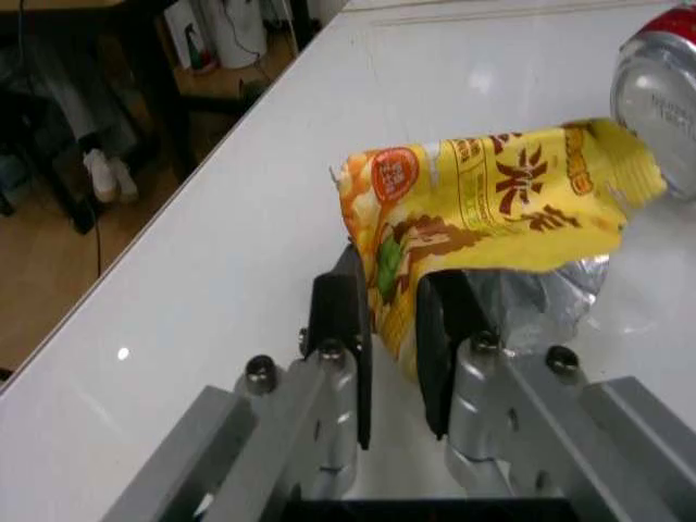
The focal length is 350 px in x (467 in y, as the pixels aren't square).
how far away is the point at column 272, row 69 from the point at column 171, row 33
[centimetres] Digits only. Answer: 82.7
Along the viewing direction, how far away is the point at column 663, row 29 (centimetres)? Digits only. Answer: 12.1
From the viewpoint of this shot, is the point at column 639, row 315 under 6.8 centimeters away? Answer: No
